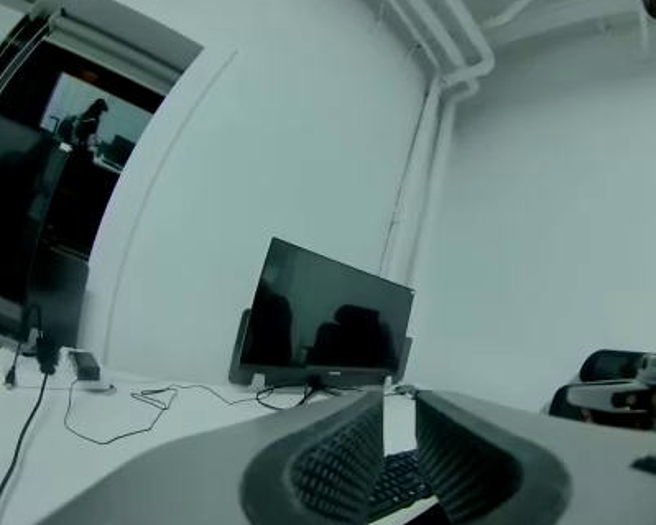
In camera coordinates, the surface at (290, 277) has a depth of seven hundred twenty-eight millimetres.
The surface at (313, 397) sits seven hundred ninety-nine millimetres from the camera.
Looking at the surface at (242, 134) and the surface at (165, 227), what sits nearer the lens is the surface at (165, 227).
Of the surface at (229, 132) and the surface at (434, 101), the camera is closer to the surface at (229, 132).
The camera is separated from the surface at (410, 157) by one thousand three hundred thirty-two millimetres.
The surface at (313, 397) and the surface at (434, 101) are one thousand eight hundred thirty-six millimetres apart.
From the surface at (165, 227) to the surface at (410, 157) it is one thousand two hundred fifty-one millimetres.
